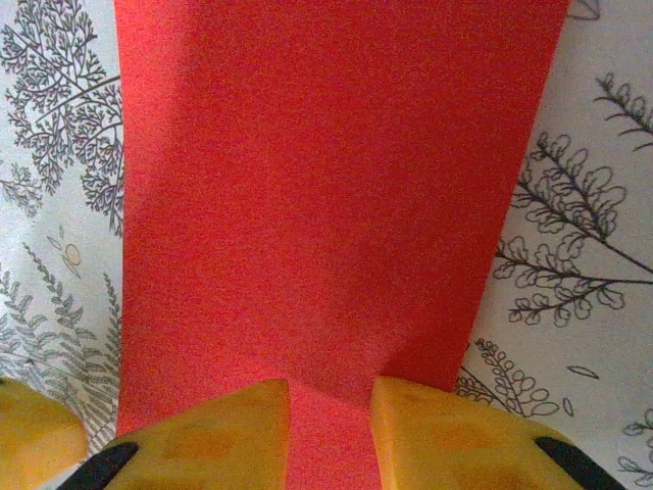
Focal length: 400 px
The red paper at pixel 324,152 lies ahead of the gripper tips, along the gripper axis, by 1.4 centimetres.
